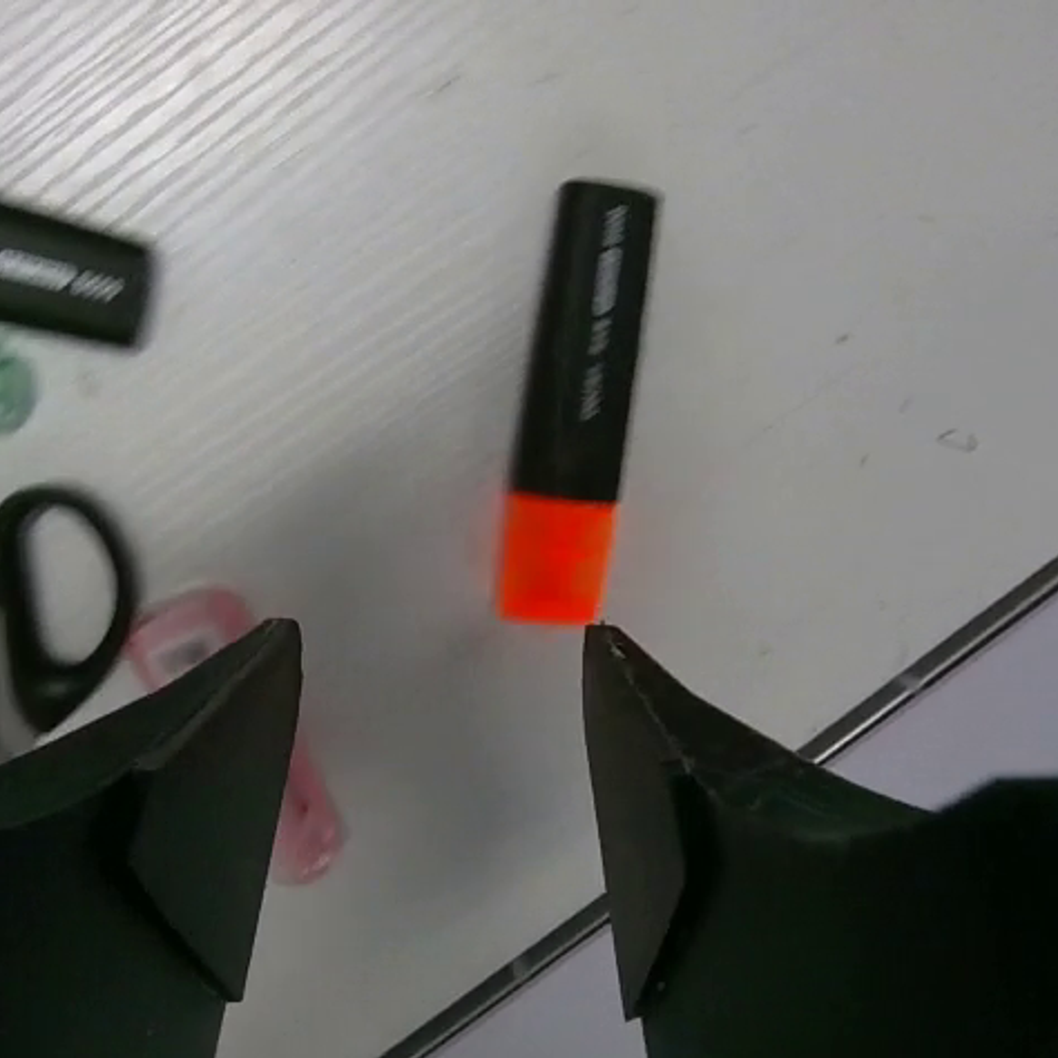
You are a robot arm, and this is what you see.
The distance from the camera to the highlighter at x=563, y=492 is 21 cm.
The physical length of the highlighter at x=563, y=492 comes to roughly 10 cm.
